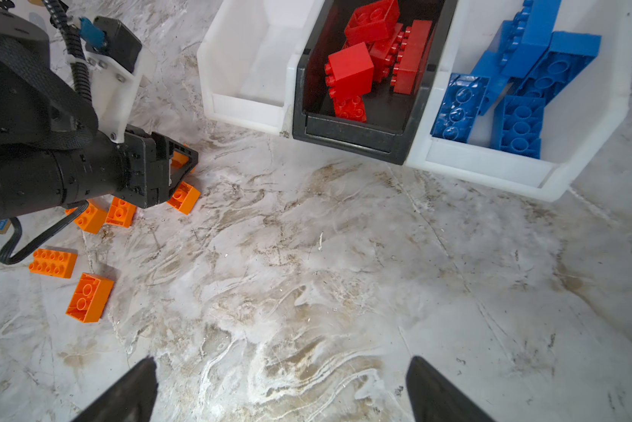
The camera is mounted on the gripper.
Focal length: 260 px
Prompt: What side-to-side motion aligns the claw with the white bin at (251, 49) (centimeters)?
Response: 4 cm to the left

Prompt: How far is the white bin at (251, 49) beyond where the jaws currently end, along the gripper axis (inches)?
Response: 14 in

